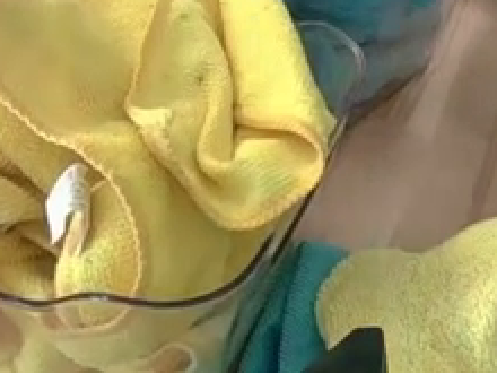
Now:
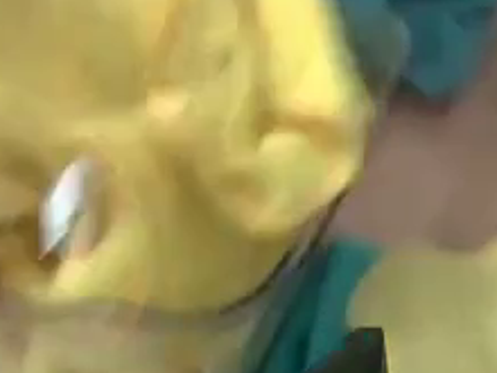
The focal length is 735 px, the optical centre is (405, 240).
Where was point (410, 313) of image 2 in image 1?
[374, 302]
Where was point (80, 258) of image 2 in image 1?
[73, 255]
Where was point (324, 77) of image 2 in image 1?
[293, 87]
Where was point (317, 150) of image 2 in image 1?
[290, 151]
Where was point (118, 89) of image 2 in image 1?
[105, 101]
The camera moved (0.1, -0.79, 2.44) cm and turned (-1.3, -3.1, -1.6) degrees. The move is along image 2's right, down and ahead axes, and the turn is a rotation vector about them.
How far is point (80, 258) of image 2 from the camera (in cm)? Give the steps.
Same point in image 1: (73, 255)
Lens distortion: small
Corrected for the turn = (73, 255) rotated by (1.3, 3.1, 1.6) degrees = (120, 230)
Parallax in x = 120 - 80 = 40 px
Pixels from centre = 120 - 405 = -285 px
Depth = (focal length * move right - pixels from centre * move ahead) / parallax = (735 * 0.1 - (-285) * 2.44) / 40 = (73.5 - (-695.4)) / 40 = 768.9 / 40 = 19.2 cm
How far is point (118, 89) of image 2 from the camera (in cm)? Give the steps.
Same point in image 1: (105, 101)
Lens distortion: small
Corrected for the turn = (105, 101) rotated by (1.3, 3.1, 1.6) degrees = (153, 79)
Parallax in x = 153 - 118 = 35 px
Pixels from centre = 153 - 405 = -252 px
Depth = (focal length * move right - pixels from centre * move ahead) / parallax = (735 * 0.1 - (-252) * 2.44) / 35 = (73.5 - (-614.88)) / 35 = 688.38 / 35 = 19.7 cm
